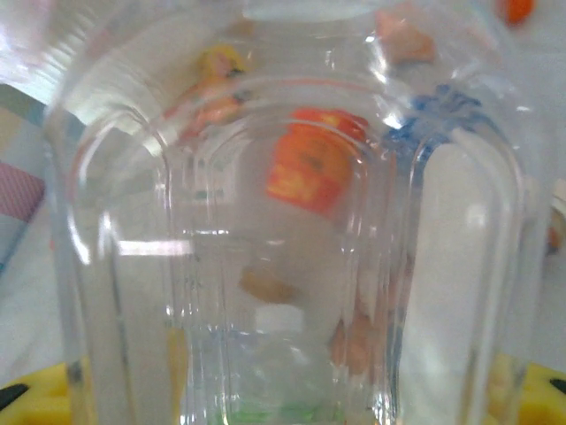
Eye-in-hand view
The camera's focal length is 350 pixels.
### Estimate how far from the lens pixel <22, 320> is. I need it in inches. Round it. Tell me briefly.
Looking through the camera, pixel <22, 320> is about 20 in away.

### Tell me if pixel <35, 364> is farther away than pixel <561, 326>.
yep

### Depth reading at pixel <69, 344>? I need it in inches. Round it. Tell me briefly.
Relative to the camera, pixel <69, 344> sits at a depth of 16 in.

